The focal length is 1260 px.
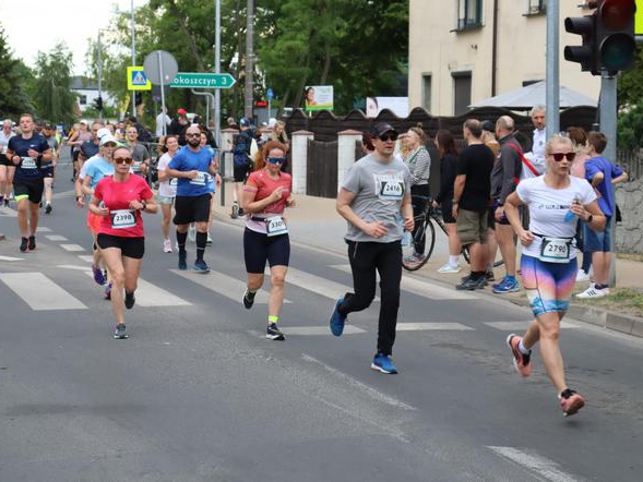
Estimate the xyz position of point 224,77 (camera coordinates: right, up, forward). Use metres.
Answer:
(-2.15, 3.62, 27.86)

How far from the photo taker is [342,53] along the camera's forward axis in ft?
185

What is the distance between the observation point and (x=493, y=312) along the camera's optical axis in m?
12.6

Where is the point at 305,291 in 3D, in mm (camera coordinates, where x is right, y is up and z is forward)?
(-180, -558, 13806)

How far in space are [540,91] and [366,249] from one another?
51.0 feet

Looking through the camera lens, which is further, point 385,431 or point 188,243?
point 188,243

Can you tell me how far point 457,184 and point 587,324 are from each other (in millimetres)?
2861

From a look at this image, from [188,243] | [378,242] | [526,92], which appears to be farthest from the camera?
[526,92]

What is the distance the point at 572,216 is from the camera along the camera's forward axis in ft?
26.7

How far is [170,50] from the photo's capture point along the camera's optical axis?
65.4m

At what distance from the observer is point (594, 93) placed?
29297 mm

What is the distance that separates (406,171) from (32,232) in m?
9.83

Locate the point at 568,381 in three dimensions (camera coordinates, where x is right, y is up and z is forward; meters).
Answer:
(1.77, -1.00, 8.97)

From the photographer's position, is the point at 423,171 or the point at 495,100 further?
the point at 495,100

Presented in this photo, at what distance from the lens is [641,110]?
60.8ft

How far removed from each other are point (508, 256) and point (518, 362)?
18.2 ft

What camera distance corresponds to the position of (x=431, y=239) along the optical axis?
1649cm

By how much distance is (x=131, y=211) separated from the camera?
428 inches

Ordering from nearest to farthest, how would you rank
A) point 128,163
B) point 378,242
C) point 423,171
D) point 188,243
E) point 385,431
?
point 385,431, point 378,242, point 128,163, point 423,171, point 188,243

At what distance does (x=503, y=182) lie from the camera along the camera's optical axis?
13.6 meters

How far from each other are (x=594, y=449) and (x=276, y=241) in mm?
4600

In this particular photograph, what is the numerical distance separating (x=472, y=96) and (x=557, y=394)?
91.9ft

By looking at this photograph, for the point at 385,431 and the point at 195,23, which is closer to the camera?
the point at 385,431
